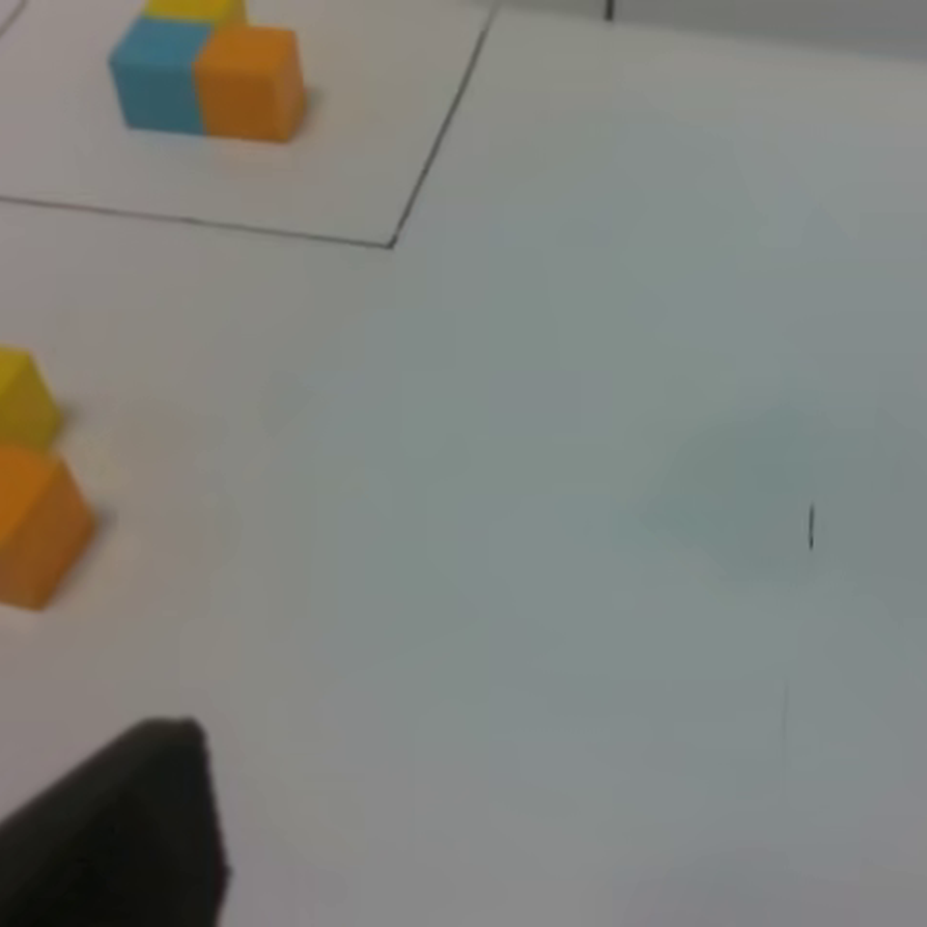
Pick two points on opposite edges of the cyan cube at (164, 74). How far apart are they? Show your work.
Real span: about 4.0 cm
Edge pixels: (113, 71), (194, 77)
Apparent span = sqrt((194 - 113)^2 + (77 - 71)^2) = 81 px
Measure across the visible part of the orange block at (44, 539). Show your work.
Real span: about 5.3 cm
Edge pixels: (44, 454), (44, 605)
Apparent span = 605 - 454 = 151 px
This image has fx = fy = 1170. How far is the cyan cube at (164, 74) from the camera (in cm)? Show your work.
Depth = focal length * real span / apparent span = 1170 * 4.0 / 81 = 57.8 cm
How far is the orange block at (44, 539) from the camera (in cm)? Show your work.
Depth = focal length * real span / apparent span = 1170 * 5.3 / 151 = 41.1 cm
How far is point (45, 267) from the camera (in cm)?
54.0
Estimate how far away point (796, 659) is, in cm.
42.3
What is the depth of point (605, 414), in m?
0.50
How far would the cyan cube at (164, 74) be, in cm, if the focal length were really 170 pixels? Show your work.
Depth = focal length * real span / apparent span = 170 * 4.0 / 81 = 8.4 cm
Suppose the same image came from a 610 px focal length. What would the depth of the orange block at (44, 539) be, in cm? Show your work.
Depth = focal length * real span / apparent span = 610 * 5.3 / 151 = 21.4 cm
